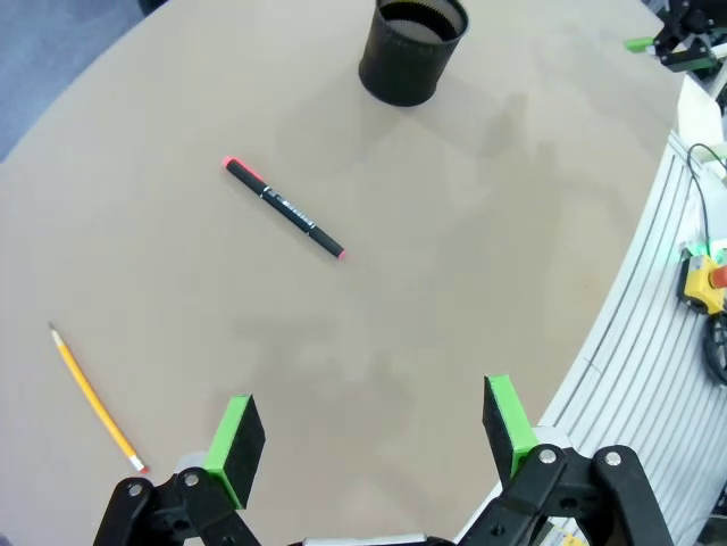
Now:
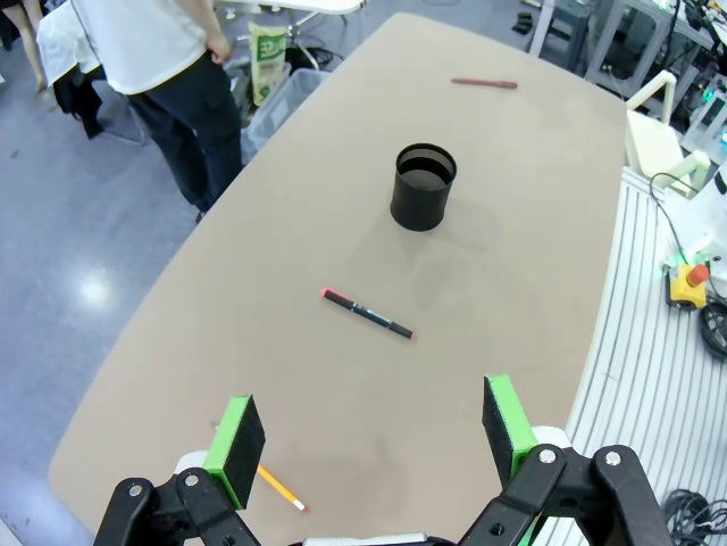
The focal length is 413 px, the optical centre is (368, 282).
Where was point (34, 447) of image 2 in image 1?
out of view
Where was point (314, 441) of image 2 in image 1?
[170, 380]
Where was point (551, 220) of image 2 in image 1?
[578, 144]
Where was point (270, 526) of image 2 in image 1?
[105, 479]
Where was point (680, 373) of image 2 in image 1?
[670, 383]
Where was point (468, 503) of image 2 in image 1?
[369, 512]
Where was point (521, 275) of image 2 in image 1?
[523, 205]
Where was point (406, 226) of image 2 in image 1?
[375, 94]
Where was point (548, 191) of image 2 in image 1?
[581, 108]
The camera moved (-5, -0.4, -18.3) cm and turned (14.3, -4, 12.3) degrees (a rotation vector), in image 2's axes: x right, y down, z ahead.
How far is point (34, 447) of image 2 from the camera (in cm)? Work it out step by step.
In image 1: out of view, so can't triangulate
Estimated depth ≈ 124.0 cm
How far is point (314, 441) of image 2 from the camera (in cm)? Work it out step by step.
In image 1: (170, 380)
Lens distortion: too large to triangulate
Estimated depth ≈ 47.3 cm
